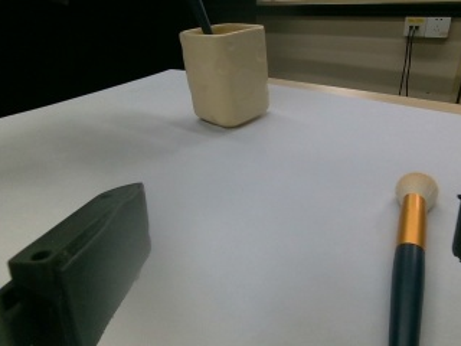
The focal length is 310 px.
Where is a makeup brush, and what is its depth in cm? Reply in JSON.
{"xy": [417, 188], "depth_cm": 22.0}
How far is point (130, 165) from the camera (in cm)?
32.2
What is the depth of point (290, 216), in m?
0.237
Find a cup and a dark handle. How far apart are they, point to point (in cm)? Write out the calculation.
Cup: pixel (224, 55), depth ≈ 33.6 cm
Dark handle: pixel (408, 261), depth ≈ 17.4 cm
Gap across the image ≈ 21.7 cm
Depth gap = 33.6 − 17.4 = 16.2 cm
Straight-line distance = √(gap across the image² + depth gap²) = √(21.7² + 16.2²) = 27.1 cm
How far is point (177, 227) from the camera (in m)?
0.235
